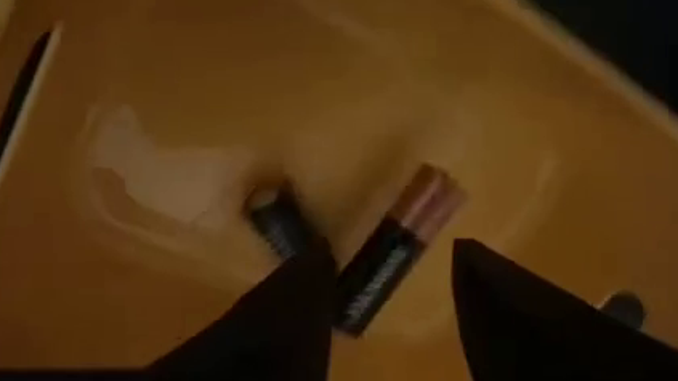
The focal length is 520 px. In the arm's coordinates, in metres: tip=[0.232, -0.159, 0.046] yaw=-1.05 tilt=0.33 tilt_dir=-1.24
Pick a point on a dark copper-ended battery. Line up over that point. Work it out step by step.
Dark copper-ended battery: at (428, 200)
Spot straight below the gripper: (331, 188)
Gap right in the image ≈ 0.018 m
Gap up in the image ≈ 0.002 m
Image right, in the arm's axes = (cos(yaw), sin(yaw)) = (cos(-1.05), sin(-1.05)) = (0.498, -0.867)
Image up, in the arm's axes = (-sin(yaw), cos(yaw)) = (0.867, 0.498)
Move = gap right * image right + gap up * image up = 0.018 * (0.498, -0.867) + 0.002 * (0.867, 0.498) = (0.011, -0.015) m
Goal = tip + move = (0.232, -0.159) + (0.011, -0.015) = (0.243, -0.174) m
Length of the move = sqrt(0.011^2 + (-0.015)^2) = 0.019 m
Lined up before the move (within 0.02 m)? 0.019 < 0.02, so yes
